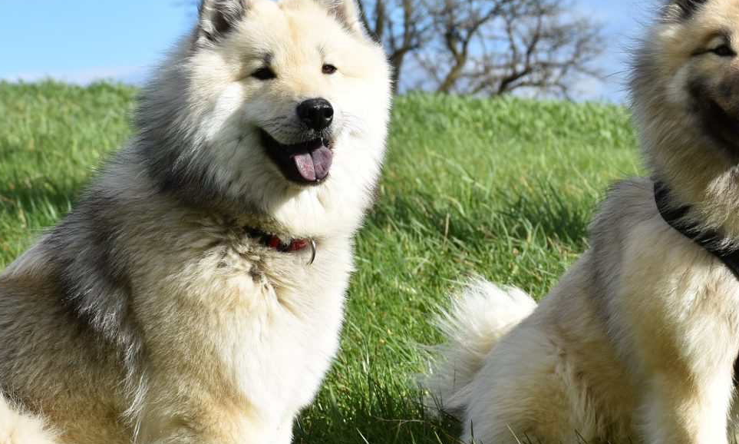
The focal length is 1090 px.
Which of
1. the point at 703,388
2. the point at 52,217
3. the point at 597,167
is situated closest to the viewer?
the point at 703,388

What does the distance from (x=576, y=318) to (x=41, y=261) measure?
175cm

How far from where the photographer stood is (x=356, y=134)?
3.43 meters

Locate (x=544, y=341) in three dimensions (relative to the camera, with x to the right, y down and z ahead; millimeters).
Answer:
(595, 405, 3661)

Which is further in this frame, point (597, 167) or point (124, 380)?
point (597, 167)

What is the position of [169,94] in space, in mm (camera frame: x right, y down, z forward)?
(-619, -396, 3492)

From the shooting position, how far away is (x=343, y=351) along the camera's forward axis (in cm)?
484

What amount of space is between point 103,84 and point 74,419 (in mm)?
14909

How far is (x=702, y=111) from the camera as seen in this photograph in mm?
3301

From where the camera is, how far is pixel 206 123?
10.9 ft

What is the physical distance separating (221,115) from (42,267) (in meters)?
0.78

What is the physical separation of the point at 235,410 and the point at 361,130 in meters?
0.94

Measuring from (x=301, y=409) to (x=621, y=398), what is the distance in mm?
1154

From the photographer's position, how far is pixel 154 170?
137 inches

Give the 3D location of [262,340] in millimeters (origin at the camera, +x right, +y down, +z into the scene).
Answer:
(-315, 351, 3237)

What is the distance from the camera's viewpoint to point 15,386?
10.8 ft

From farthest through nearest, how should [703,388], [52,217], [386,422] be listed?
[52,217], [386,422], [703,388]

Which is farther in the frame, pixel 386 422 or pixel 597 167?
pixel 597 167

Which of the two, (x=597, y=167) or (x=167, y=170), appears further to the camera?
(x=597, y=167)

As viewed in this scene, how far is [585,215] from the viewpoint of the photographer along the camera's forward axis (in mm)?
6327

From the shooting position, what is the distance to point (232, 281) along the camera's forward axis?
10.8 ft

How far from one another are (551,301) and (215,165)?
130cm

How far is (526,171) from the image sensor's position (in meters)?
8.27
